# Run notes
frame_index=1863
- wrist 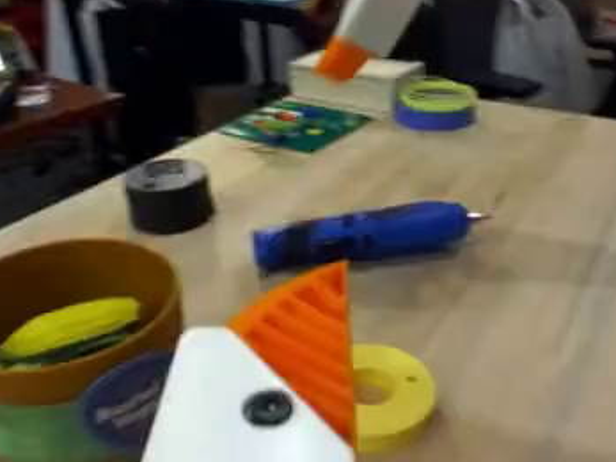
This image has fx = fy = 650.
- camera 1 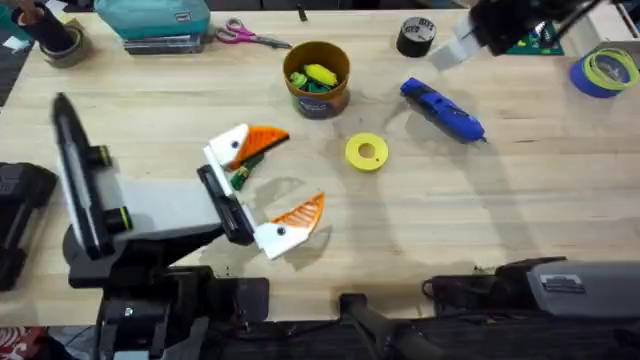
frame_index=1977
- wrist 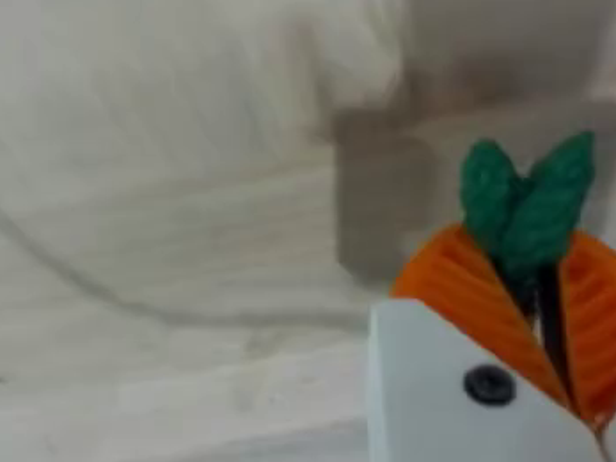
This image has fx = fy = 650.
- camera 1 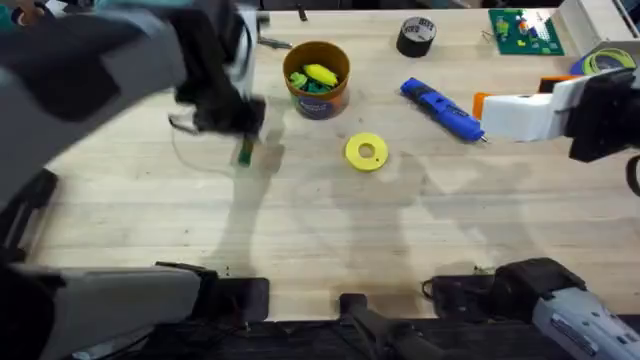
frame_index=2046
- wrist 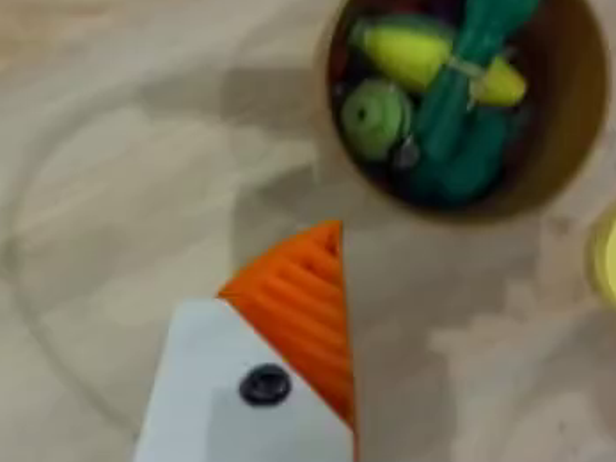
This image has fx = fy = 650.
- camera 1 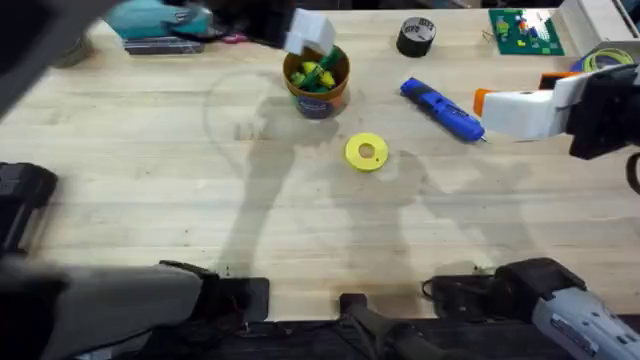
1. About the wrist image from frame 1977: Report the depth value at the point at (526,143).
24.3 centimetres
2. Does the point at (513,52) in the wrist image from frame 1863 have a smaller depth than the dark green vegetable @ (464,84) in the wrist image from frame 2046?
no
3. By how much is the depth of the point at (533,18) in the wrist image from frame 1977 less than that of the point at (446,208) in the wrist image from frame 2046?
14.9 centimetres
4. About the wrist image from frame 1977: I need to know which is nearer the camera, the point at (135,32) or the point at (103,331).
the point at (135,32)
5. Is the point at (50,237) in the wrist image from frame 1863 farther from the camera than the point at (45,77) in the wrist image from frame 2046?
yes
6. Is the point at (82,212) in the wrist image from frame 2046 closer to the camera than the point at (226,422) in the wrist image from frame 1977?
no
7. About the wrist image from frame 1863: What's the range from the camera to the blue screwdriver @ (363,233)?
57.6 centimetres
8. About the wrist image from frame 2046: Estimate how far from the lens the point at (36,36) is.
40.7 centimetres
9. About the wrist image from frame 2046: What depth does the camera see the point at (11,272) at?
40.1 centimetres
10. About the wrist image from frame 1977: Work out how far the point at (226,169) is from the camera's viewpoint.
25.5 centimetres
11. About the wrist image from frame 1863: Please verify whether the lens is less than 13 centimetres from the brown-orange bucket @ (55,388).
no
